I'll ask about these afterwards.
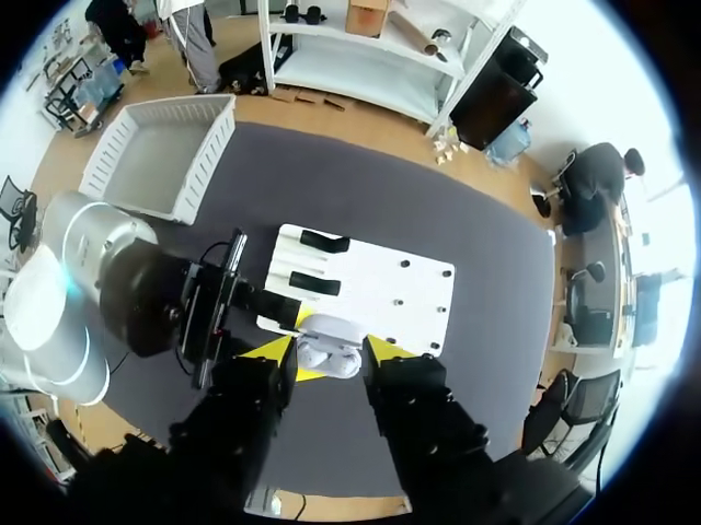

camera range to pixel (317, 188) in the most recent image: 36.8 centimetres.
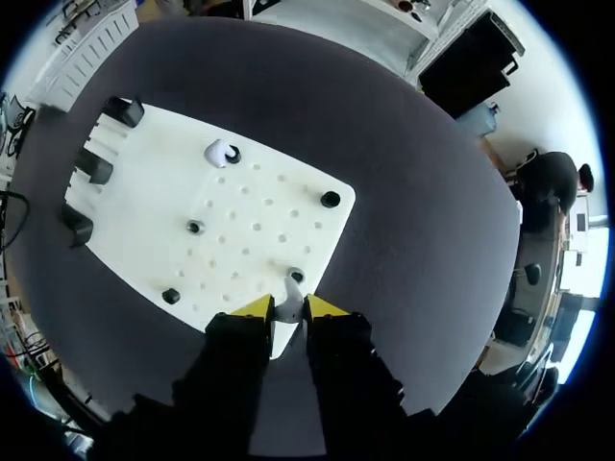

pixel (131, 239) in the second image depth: 13.3 centimetres.
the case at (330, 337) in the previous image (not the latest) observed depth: 14.1 centimetres.
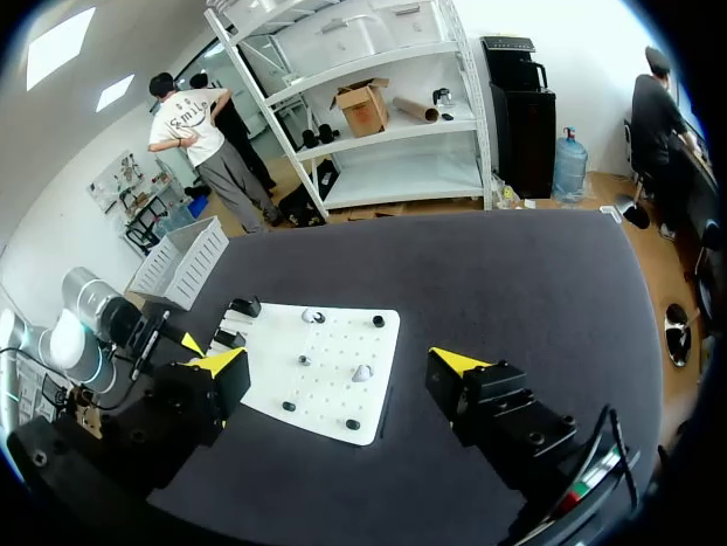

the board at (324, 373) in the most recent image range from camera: 26.9 centimetres.
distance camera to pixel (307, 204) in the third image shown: 174.7 centimetres.
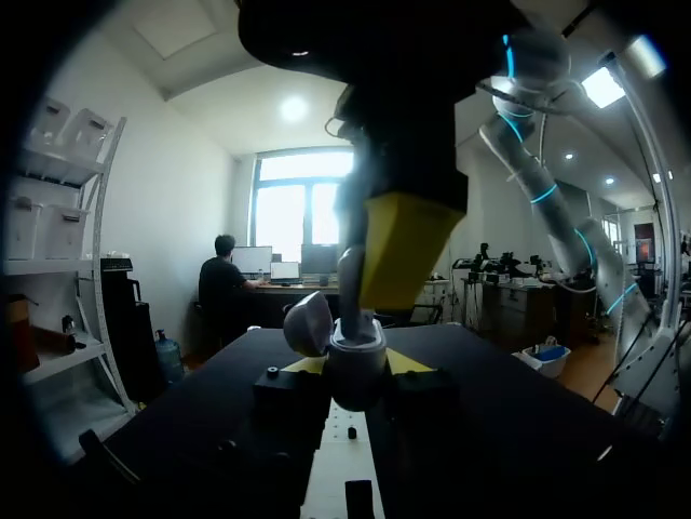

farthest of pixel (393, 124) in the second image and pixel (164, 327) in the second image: Pixel (393, 124) in the second image.
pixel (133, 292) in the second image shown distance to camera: 13.5 centimetres.
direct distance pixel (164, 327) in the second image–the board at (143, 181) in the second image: 12.9 centimetres.
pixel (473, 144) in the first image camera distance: 134.9 centimetres.
